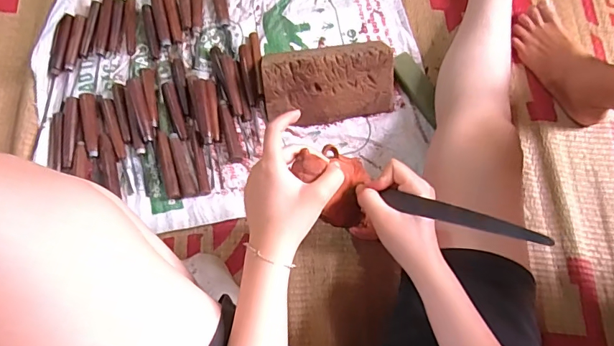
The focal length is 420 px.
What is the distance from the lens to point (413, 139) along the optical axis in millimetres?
663

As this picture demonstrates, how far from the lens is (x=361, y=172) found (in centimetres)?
48.4

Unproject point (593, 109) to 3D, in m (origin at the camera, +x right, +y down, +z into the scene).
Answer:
(0.433, -0.096, 0.641)

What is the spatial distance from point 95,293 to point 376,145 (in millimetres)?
479

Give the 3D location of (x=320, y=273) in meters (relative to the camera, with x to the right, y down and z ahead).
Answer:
(0.020, 0.149, 0.623)

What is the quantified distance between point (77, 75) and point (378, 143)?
526 millimetres

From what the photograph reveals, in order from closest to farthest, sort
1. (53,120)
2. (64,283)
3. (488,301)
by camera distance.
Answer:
(64,283)
(488,301)
(53,120)

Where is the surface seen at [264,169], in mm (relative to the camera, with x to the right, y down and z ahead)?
(-39, -4, 391)

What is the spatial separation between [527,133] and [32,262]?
2.242 ft

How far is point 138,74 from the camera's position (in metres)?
0.72

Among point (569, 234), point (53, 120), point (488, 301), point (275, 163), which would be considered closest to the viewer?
point (275, 163)

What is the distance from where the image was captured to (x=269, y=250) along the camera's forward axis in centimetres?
38.0

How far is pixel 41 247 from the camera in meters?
0.28

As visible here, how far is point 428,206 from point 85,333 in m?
0.30

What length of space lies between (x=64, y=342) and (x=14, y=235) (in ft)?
0.27

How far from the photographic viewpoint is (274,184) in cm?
38.8

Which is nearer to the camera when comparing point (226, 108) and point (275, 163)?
point (275, 163)

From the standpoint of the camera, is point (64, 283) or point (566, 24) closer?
point (64, 283)

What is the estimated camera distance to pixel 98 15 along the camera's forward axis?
74.3 centimetres

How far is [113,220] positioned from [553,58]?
0.67 meters

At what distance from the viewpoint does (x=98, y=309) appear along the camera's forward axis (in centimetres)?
30.5

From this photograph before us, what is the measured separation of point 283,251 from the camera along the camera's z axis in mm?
385

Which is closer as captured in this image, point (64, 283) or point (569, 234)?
point (64, 283)
